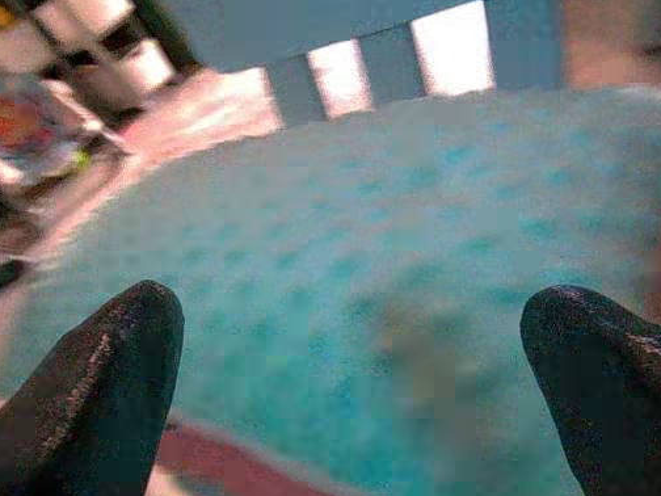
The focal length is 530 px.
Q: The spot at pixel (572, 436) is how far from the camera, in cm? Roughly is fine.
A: Close to 9 cm.
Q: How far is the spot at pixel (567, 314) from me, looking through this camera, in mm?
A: The depth is 91 mm.
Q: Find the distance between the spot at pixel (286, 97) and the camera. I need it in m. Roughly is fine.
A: 0.46 m from the camera.
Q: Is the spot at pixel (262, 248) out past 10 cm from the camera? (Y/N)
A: Y
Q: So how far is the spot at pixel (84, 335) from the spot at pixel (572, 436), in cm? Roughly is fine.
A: Best guess: 8 cm.
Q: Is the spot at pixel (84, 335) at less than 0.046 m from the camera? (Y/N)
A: N
